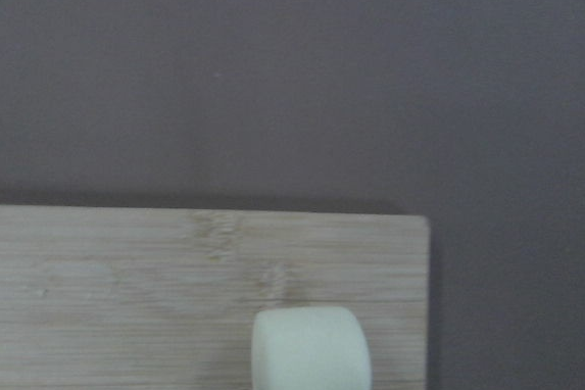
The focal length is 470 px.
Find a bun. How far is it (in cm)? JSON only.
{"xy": [311, 362], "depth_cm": 13.6}
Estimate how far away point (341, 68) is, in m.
0.213
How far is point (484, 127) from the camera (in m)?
0.218
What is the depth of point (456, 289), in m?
0.210
